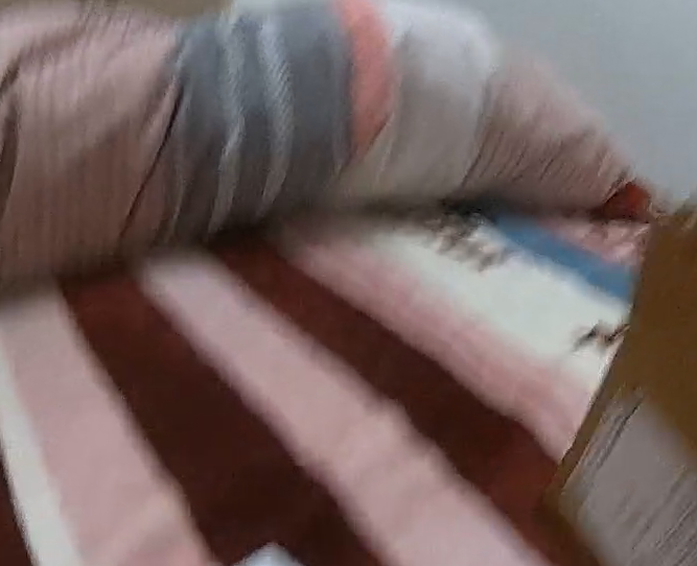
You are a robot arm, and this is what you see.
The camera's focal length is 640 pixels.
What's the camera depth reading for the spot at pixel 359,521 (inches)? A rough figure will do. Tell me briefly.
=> About 12in from the camera.
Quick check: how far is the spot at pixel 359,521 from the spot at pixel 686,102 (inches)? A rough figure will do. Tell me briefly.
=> About 82in apart.
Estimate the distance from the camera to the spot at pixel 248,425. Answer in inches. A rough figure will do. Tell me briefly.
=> 14in or so.
